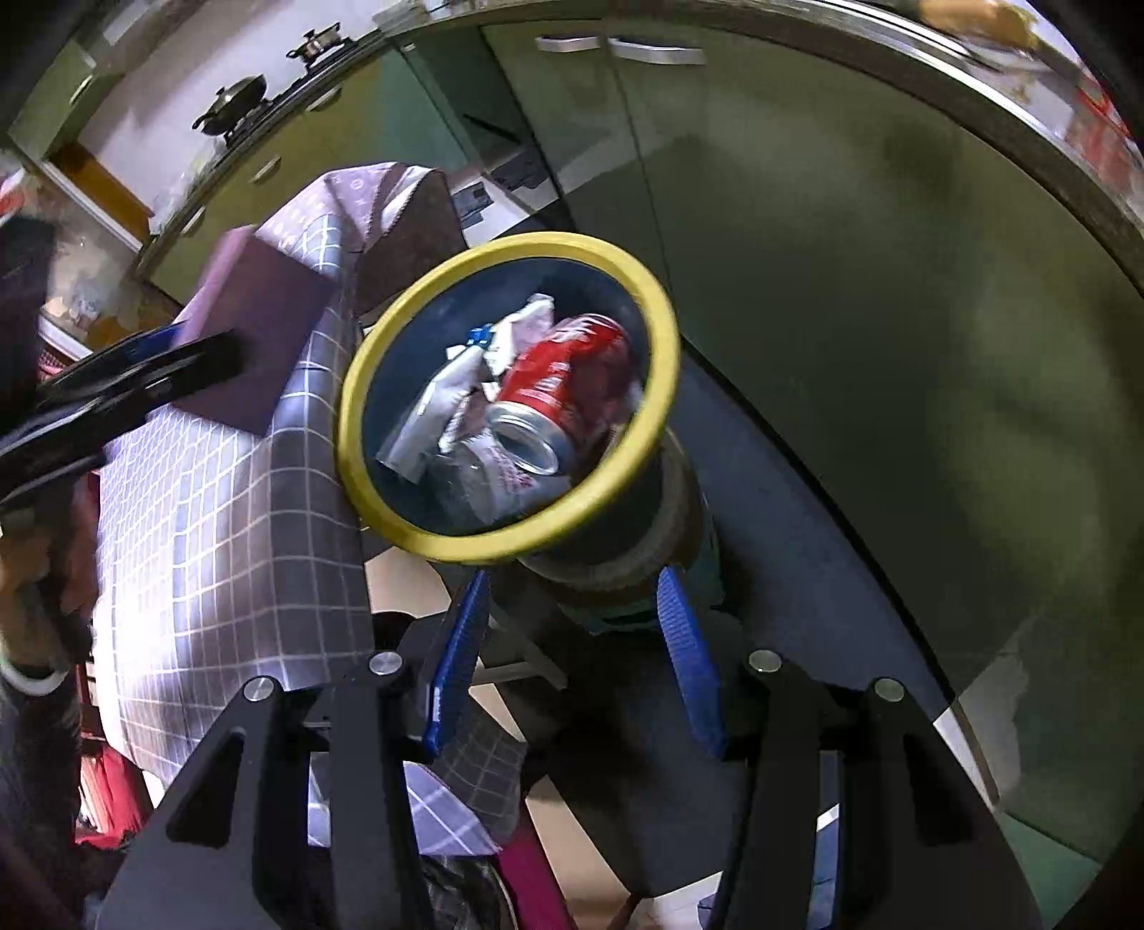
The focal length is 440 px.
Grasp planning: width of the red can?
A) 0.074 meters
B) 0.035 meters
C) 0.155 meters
A

